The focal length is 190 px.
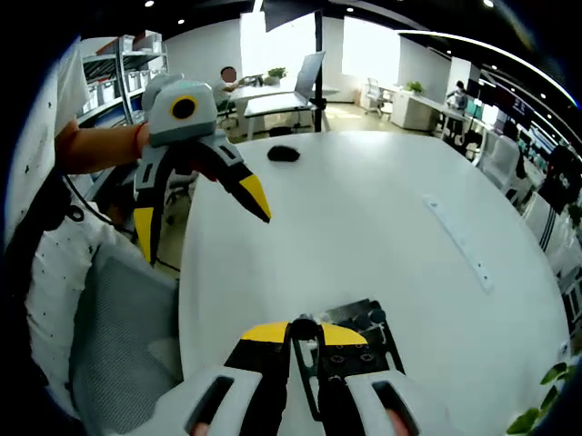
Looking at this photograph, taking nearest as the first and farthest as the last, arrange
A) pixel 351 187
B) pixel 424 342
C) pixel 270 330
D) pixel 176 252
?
1. pixel 270 330
2. pixel 424 342
3. pixel 351 187
4. pixel 176 252

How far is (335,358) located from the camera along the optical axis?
0.223 feet

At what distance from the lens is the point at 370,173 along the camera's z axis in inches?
19.45

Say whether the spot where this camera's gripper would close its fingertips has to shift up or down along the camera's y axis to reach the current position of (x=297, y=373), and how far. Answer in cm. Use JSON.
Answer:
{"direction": "down", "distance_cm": 12.5}

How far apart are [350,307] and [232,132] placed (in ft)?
10.174

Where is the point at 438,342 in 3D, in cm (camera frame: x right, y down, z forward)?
(22.2, 17.8, 21.1)

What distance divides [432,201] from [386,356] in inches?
16.24

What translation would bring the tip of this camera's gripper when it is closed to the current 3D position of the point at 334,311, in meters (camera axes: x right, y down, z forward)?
(0.038, 0.037, 0.097)

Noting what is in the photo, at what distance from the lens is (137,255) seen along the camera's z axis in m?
0.240

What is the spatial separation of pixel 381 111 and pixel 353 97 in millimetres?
914

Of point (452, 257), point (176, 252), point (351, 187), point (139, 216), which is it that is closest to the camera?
point (139, 216)

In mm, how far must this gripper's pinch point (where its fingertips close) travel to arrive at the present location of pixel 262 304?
163

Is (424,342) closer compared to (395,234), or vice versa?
(424,342)

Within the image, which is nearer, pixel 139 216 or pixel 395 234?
pixel 139 216

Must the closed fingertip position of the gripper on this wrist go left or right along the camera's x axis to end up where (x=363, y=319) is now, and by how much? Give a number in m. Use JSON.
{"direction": "right", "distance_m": 0.067}

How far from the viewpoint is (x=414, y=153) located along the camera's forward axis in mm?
614

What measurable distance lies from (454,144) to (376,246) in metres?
3.904

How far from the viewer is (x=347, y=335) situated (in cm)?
8.8

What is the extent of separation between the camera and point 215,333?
236 mm

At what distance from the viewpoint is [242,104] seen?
72.46 inches

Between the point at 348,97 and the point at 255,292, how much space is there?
197.69 inches

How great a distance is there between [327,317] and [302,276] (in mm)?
96

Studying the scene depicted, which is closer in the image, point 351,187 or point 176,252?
point 351,187

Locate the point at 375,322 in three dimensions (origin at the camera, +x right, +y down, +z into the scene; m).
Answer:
(0.087, 0.105, 0.195)

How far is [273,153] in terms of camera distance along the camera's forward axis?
0.524 meters

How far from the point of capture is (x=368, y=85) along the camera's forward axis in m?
3.145

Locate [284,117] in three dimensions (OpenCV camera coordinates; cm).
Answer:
(-27.8, -199.1, 293.9)
